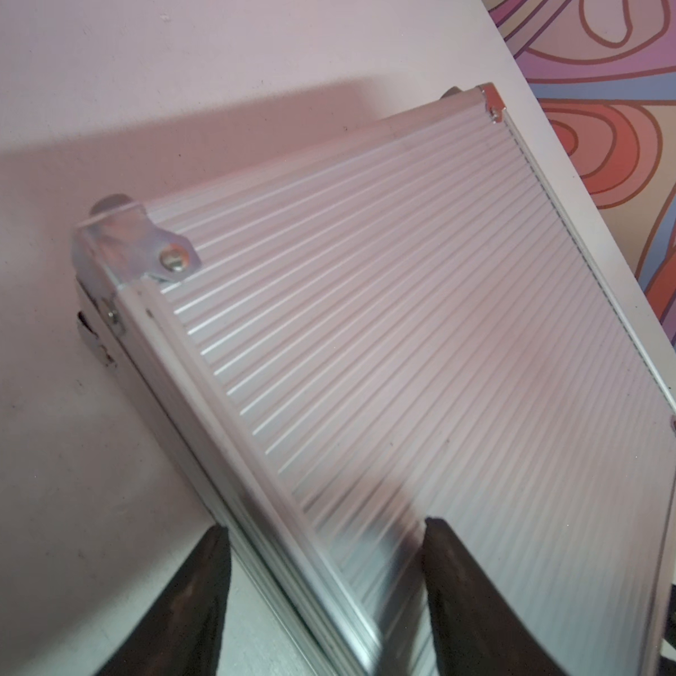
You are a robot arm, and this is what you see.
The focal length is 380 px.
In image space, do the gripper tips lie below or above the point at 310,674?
above

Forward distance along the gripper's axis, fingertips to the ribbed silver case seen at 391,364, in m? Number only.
0.031

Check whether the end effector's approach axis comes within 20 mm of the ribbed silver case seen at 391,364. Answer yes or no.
no

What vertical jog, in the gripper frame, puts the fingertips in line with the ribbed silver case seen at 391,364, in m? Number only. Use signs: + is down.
-0.032

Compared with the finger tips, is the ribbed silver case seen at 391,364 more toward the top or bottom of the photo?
top

